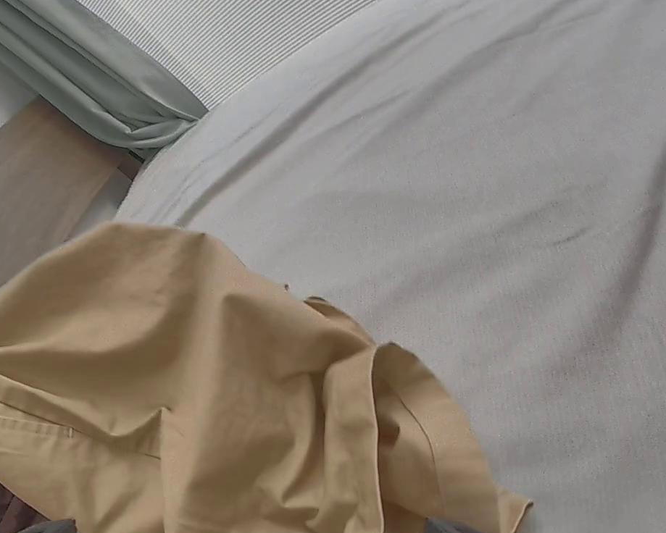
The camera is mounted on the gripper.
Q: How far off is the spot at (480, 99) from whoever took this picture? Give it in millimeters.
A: It's 354 millimeters away.
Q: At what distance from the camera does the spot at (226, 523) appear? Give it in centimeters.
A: I'd estimate 12.6 centimeters.
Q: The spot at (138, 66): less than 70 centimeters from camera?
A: No.
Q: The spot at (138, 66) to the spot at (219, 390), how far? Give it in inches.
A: Roughly 50.9 inches.
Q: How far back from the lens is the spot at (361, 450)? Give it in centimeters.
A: 12.8 centimeters or so.
